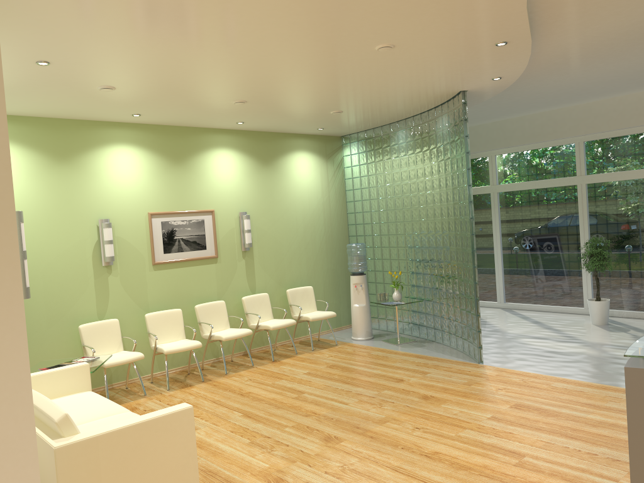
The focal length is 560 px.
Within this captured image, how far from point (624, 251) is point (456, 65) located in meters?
5.22

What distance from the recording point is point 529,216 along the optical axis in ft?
33.1

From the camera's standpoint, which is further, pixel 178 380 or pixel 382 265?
pixel 382 265

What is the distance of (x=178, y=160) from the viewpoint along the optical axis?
7671 mm

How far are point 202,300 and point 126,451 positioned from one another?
4.54 meters

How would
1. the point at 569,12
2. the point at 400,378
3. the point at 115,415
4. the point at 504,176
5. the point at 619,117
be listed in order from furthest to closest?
the point at 504,176 > the point at 619,117 > the point at 400,378 > the point at 569,12 > the point at 115,415

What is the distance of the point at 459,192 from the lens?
717 cm

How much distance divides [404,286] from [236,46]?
5.27 meters

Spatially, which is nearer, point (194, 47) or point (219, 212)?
point (194, 47)

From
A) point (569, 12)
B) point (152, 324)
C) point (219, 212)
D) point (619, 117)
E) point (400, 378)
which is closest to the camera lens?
point (569, 12)

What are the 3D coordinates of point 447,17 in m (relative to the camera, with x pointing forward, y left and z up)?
(4.18, -0.94, 1.68)

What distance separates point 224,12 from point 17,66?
2.04 meters

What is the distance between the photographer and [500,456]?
4.27 m

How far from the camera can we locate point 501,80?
20.8ft

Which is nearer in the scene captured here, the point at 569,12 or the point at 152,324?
the point at 569,12

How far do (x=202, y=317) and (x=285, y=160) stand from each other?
9.45 feet

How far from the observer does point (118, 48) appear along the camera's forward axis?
4.34 m

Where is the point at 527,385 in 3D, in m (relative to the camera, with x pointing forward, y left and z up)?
(5.93, -2.19, -1.53)

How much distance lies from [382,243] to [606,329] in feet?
11.7

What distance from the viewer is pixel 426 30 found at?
4441 millimetres

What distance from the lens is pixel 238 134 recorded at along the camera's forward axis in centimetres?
834

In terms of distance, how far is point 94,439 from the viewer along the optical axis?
3267 mm

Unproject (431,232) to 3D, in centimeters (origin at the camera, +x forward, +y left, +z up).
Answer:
(808, -158, 13)
